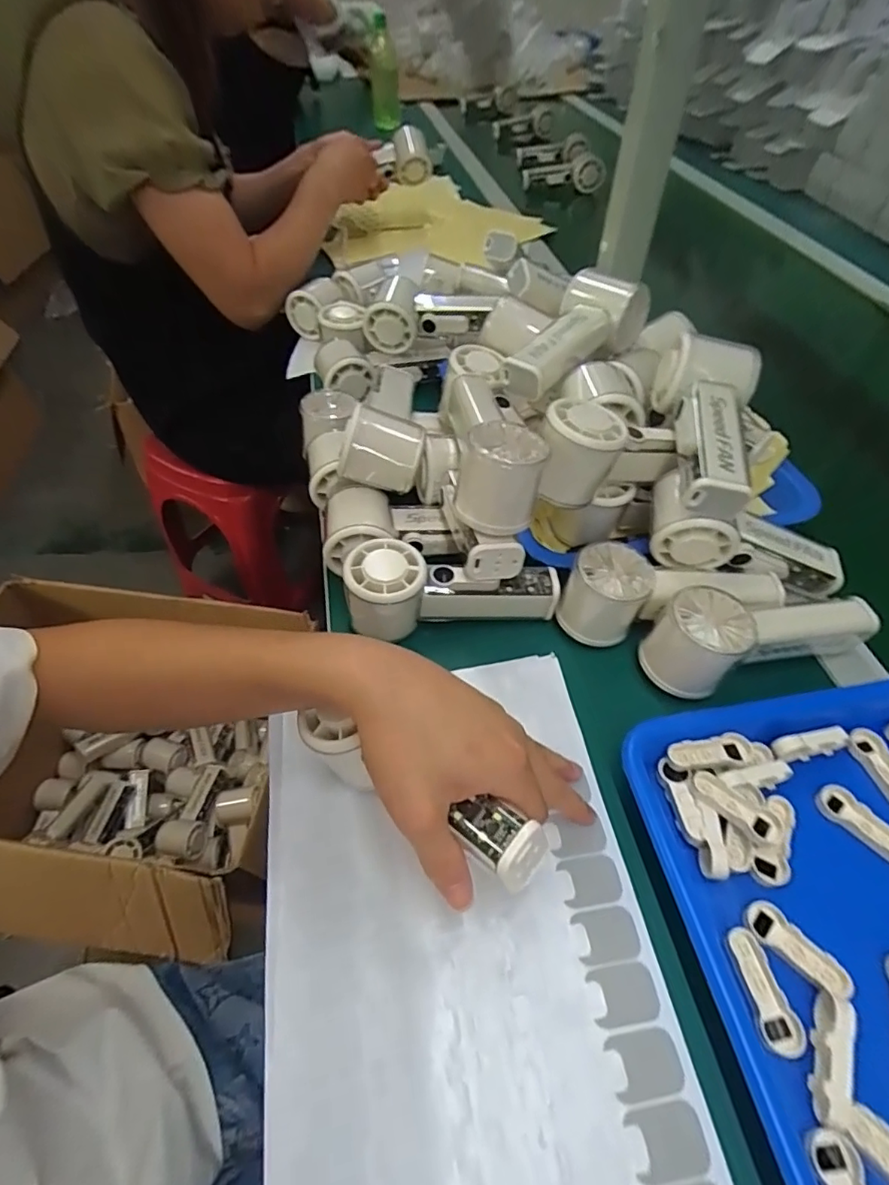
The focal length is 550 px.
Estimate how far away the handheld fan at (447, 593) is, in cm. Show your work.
Edge pixels: (342, 574), (552, 616)
Actual size ≈ 15.9 cm
Size in pixels = sqrt((552 - 342)^2 + (616 - 574)^2) = 214 px
Distance = focal length * actual size / size in pixels = 550 * 15.9 / 214 = 40.9 cm
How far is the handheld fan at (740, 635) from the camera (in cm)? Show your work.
Edge pixels: (644, 674), (862, 600)
Actual size ≈ 16.0 cm
Size in pixels = sqrt((862 - 644)^2 + (674 - 600)^2) = 230 px
Distance = focal length * actual size / size in pixels = 550 * 16.0 / 230 = 38.3 cm
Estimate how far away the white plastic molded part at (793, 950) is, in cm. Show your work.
Edge pixels: (748, 907), (852, 998)
Actual size ≈ 7.1 cm
Size in pixels = sqrt((852 - 748)^2 + (998 - 907)^2) = 138 px
Distance = focal length * actual size / size in pixels = 550 * 7.1 / 138 = 28.3 cm
